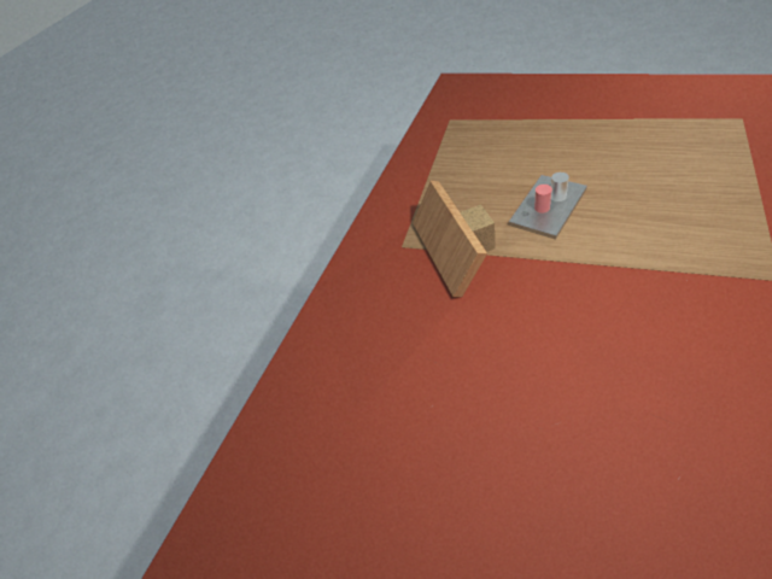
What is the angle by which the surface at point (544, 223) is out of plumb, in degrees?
89°
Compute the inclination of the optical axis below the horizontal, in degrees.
50°
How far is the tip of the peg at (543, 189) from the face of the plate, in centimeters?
3.3 cm
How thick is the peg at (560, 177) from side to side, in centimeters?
2.3 cm
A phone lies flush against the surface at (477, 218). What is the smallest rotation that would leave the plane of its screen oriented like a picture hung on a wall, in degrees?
90°
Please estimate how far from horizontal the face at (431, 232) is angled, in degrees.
60°
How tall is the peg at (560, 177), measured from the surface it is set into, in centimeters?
3.4 cm
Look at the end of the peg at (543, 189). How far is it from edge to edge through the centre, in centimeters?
2.1 cm
